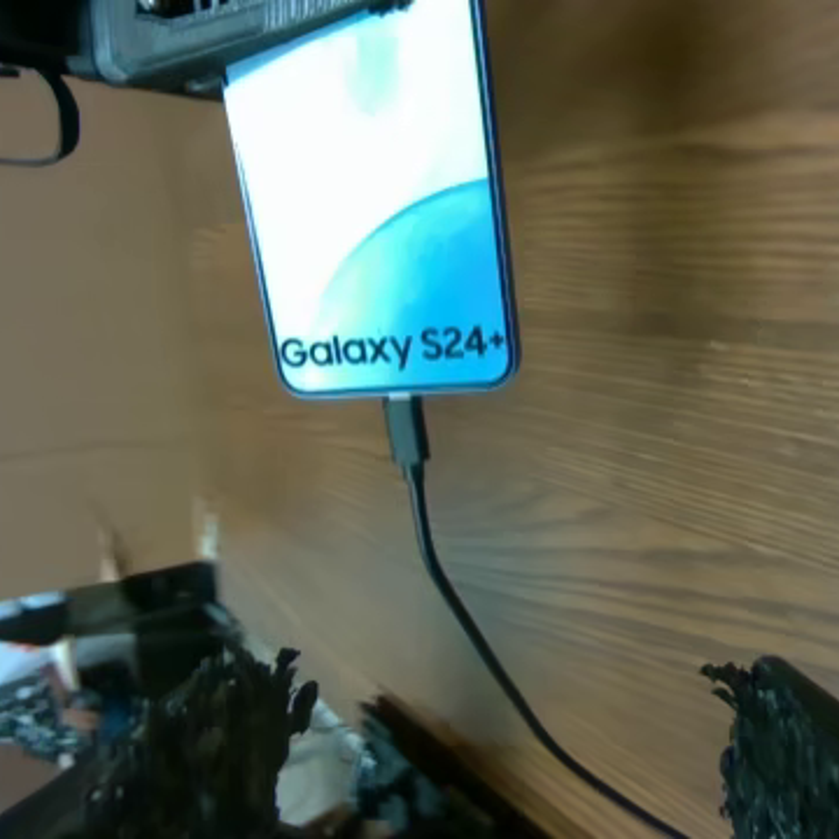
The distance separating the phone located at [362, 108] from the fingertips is 0.16 m.
